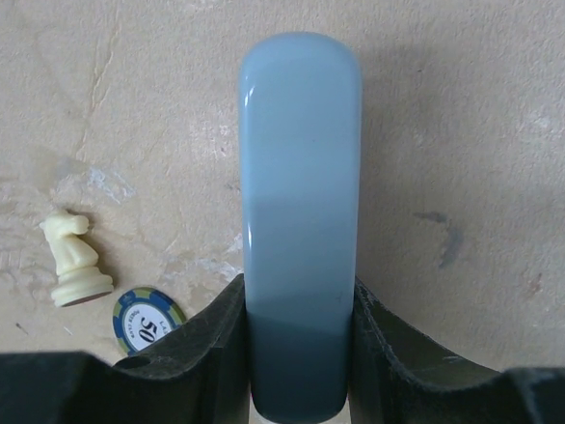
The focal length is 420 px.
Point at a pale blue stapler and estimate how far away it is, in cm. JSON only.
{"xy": [300, 76], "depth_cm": 8.9}
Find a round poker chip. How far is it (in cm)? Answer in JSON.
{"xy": [149, 316], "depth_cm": 18.3}
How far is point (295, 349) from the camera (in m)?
0.107
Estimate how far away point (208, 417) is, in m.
0.068
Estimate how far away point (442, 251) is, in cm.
13.8
